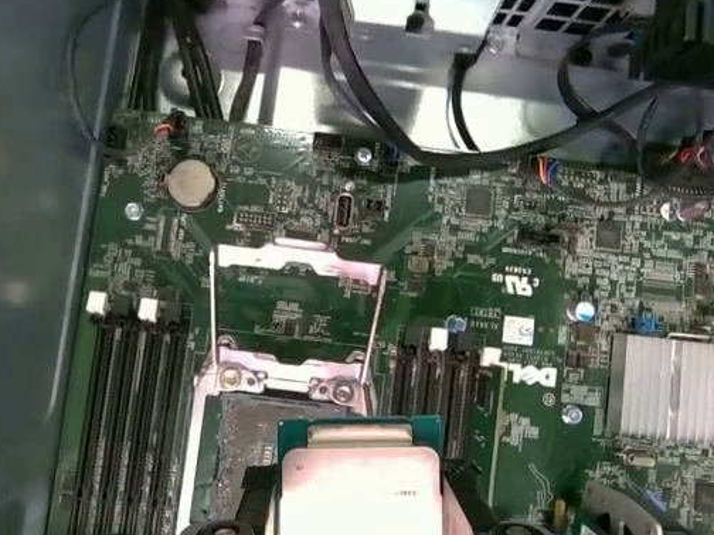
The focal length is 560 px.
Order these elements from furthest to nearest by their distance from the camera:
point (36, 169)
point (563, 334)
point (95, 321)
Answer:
point (563, 334) → point (95, 321) → point (36, 169)

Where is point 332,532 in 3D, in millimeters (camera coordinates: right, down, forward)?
(-6, 69, 145)

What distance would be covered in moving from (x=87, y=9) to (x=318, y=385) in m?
0.173

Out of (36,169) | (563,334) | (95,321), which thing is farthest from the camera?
(563,334)

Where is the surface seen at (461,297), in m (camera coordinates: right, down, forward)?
(0.044, 0.013, 0.243)

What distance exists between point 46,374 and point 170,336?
49mm

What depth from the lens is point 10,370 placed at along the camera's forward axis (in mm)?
186

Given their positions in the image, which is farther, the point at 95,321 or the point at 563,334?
the point at 563,334

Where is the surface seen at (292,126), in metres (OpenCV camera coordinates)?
(-0.030, -0.065, 0.257)

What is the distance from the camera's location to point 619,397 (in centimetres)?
23.8

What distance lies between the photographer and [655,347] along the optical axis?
0.775 ft

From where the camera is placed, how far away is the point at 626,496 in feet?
0.636

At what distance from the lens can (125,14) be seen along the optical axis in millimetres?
240

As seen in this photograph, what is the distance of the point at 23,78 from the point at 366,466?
15.6cm

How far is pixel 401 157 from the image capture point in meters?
0.245

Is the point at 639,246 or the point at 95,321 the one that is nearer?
the point at 95,321

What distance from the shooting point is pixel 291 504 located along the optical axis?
5.68 inches

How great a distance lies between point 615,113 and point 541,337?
9.7cm

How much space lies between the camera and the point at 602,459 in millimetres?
242

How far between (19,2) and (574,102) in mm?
208

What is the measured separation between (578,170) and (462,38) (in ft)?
0.356

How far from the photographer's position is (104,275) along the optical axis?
0.232 meters

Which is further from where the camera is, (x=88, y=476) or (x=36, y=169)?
(x=88, y=476)
